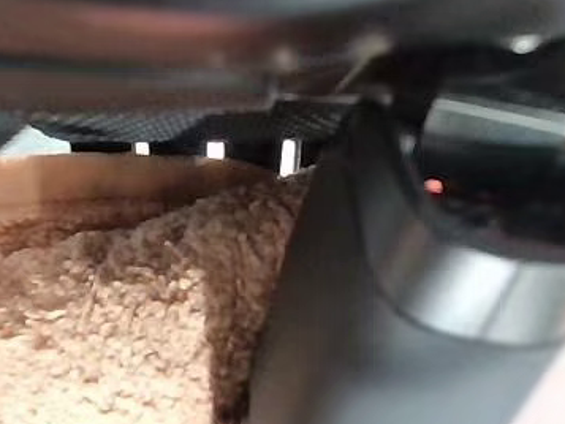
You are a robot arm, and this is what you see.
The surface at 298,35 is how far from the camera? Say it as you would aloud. fifty-five millimetres
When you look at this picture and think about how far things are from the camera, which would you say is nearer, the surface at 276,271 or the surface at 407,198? the surface at 407,198
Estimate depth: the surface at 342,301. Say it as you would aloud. sixty-six millimetres
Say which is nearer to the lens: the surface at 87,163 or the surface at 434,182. the surface at 434,182
